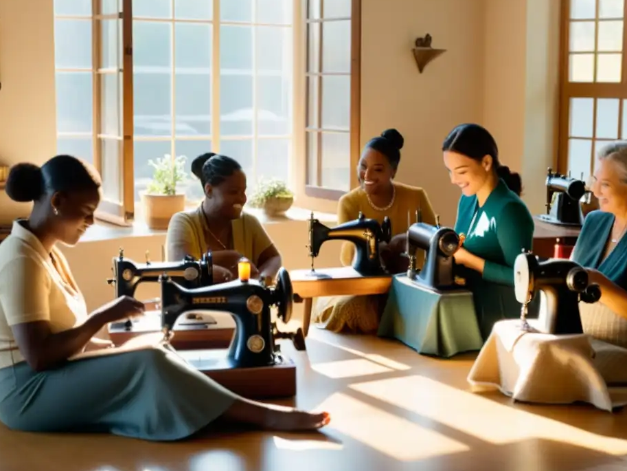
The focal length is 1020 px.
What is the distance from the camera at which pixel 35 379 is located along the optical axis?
2.80m

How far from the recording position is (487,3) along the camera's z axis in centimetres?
703

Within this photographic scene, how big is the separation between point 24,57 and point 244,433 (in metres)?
3.68

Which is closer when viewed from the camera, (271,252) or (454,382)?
(454,382)

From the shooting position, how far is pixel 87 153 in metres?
6.46

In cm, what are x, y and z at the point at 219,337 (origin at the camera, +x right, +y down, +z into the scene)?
(-32, 35, 344)

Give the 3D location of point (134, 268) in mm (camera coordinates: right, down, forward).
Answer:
(-598, 110, 3393)

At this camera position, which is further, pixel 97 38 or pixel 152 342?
pixel 97 38

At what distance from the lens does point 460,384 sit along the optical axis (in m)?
3.28

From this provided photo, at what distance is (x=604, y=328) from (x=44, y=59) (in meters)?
3.81

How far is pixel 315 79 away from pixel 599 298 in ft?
13.6

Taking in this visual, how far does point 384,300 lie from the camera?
13.5ft

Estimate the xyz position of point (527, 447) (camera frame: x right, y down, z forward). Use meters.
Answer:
(0.57, 0.56, 2.69)

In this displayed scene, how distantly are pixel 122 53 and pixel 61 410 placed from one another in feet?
11.7

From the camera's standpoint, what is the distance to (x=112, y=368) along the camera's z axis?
2806 millimetres

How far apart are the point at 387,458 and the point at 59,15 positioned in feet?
14.8

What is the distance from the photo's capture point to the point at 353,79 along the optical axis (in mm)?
6592

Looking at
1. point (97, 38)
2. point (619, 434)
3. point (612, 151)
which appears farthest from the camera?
point (97, 38)

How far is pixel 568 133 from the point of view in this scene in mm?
6854

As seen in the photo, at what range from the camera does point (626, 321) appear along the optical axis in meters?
3.24

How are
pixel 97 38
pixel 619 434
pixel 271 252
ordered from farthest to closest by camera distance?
1. pixel 97 38
2. pixel 271 252
3. pixel 619 434

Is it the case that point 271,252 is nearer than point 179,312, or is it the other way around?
point 179,312

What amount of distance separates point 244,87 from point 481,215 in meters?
3.50
